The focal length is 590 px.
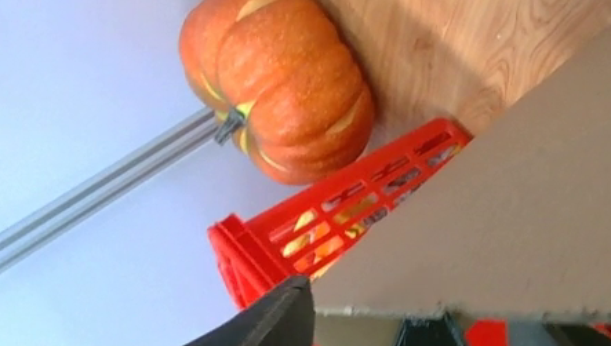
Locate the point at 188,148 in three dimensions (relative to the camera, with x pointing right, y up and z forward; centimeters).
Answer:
(-15.9, 3.3, 87.9)

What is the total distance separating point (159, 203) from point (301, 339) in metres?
0.74

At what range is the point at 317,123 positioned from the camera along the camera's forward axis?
578 millimetres

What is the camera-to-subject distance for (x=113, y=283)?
31.36 inches

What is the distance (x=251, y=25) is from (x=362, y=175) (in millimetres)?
178

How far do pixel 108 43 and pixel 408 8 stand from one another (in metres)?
0.35

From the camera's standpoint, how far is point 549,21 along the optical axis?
387 mm

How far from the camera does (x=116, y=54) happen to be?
0.71 m

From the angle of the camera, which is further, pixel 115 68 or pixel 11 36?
pixel 115 68

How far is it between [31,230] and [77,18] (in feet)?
1.01

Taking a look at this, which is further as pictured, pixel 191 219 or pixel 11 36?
pixel 191 219

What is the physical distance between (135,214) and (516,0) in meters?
0.60

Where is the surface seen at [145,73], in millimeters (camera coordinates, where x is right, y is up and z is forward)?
(-185, 116, 761)

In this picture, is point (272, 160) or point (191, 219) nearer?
point (272, 160)

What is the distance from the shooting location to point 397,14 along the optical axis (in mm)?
531

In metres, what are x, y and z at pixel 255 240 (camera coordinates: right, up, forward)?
(-0.036, -0.052, 0.457)

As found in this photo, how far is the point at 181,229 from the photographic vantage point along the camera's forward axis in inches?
32.70

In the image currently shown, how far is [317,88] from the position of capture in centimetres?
56.9

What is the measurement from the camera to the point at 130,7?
676 millimetres

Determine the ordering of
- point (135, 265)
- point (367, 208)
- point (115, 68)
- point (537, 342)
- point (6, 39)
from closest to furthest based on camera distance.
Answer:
point (537, 342), point (367, 208), point (6, 39), point (115, 68), point (135, 265)

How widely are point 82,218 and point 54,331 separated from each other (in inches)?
5.88

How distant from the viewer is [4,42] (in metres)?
0.62

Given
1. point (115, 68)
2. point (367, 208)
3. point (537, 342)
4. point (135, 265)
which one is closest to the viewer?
point (537, 342)
